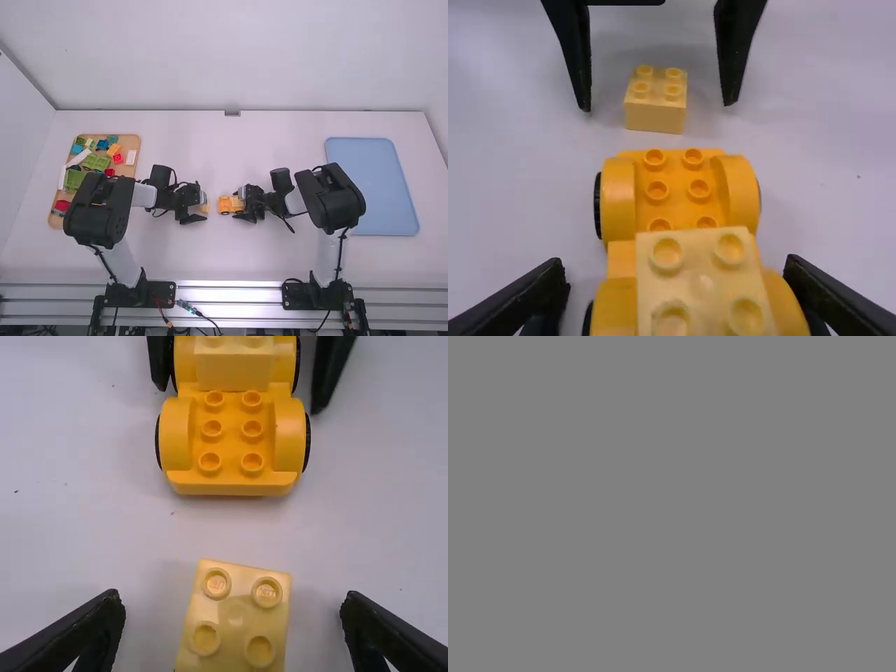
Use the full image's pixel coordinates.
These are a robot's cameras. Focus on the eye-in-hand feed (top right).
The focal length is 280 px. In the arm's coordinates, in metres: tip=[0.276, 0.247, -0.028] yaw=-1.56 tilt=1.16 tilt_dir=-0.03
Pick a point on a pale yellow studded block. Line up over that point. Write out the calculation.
Pale yellow studded block: at (702, 281)
Spot straight below the gripper: (674, 271)
Error right in the picture ≈ 0.005 m
Error up in the picture ≈ -0.012 m
Picture right, in the arm's axes = (cos(yaw), sin(yaw)) = (cos(-1.56), sin(-1.56)) = (0.011, -1.000)
Picture up, in the arm's axes = (-sin(yaw), cos(yaw)) = (1.000, 0.011)
Move = error right * picture right + error up * picture up = 0.005 * (0.011, -1.000) + (-0.012) * (1.000, 0.011) = (-0.012, -0.005) m
Goal = tip + move = (0.276, 0.247) + (-0.012, -0.005) = (0.264, 0.242) m
Distance to move = sqrt((-0.012)^2 + (-0.005)^2) = 0.013 m
Already lined up (within 0.02 m)? 0.013 < 0.02, so yes
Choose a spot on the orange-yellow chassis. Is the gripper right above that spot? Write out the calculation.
Orange-yellow chassis: at (680, 185)
Spot straight below the gripper: (674, 271)
Error right in the picture ≈ 0.002 m
Error up in the picture ≈ 0.032 m
Picture right, in the arm's axes = (cos(yaw), sin(yaw)) = (cos(-1.56), sin(-1.56)) = (0.011, -1.000)
Picture up, in the arm's axes = (-sin(yaw), cos(yaw)) = (1.000, 0.011)
Move = error right * picture right + error up * picture up = 0.002 * (0.011, -1.000) + 0.032 * (1.000, 0.011) = (0.032, -0.002) m
Goal = tip + move = (0.276, 0.247) + (0.032, -0.002) = (0.308, 0.245) m
Distance to move = sqrt(0.032^2 + (-0.002)^2) = 0.032 m
Lined up (within 0.02 m)? 0.032 >= 0.02, so no
